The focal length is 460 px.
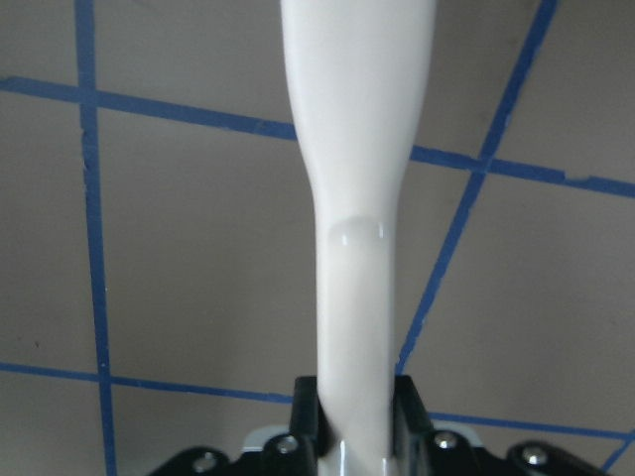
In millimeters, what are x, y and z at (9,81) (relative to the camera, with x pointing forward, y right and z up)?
(256, -177, 86)

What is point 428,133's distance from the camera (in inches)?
10.85

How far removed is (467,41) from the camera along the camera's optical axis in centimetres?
24.9

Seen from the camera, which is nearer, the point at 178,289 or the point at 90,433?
the point at 178,289

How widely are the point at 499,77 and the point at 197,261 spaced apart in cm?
22.5

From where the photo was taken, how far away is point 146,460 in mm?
436

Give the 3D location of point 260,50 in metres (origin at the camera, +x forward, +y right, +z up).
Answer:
(0.249, -0.034, 0.101)

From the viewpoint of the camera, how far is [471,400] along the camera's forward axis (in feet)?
1.310

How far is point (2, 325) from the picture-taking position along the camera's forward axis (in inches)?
13.76

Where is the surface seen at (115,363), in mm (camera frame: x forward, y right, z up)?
(372, -169, -105)

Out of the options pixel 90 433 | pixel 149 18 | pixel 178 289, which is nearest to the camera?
pixel 149 18

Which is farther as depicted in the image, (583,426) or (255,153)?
(583,426)

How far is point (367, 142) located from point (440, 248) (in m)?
0.197

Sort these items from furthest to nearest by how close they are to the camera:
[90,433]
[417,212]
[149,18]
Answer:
[90,433]
[417,212]
[149,18]

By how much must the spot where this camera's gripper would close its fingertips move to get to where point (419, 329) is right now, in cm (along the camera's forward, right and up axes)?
(19.7, 6.4, -1.4)

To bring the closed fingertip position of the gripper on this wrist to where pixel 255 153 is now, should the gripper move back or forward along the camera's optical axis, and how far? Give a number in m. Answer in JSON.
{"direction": "forward", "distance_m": 0.121}

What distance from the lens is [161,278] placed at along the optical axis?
0.328 m

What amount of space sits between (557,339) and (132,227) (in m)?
0.331

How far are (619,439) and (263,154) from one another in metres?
0.429

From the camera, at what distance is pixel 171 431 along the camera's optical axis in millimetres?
415

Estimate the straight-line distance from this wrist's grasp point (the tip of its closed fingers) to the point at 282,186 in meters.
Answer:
0.165

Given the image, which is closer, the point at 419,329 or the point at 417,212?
the point at 417,212

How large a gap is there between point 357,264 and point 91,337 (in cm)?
29.8

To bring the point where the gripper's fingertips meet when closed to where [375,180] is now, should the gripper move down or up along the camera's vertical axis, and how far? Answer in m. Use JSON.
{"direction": "up", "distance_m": 0.076}

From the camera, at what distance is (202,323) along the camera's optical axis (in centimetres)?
35.1

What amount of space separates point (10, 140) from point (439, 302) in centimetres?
30.3

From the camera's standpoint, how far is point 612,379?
0.389 metres
